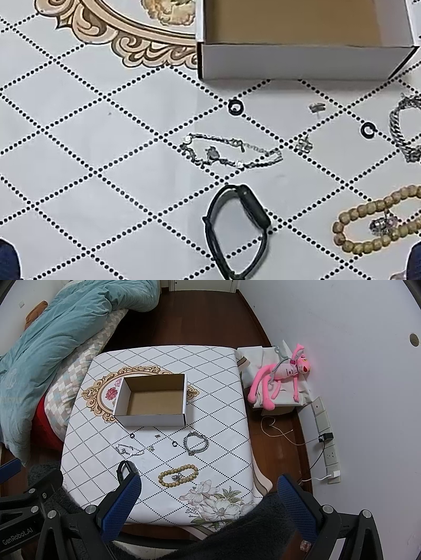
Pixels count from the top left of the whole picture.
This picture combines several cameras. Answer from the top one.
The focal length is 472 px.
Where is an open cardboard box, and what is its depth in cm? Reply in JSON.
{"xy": [301, 0], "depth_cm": 44.0}
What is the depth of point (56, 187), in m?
0.38
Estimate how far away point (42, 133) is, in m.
0.40
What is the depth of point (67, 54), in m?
0.42
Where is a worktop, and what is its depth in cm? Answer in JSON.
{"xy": [83, 120], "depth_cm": 40.1}
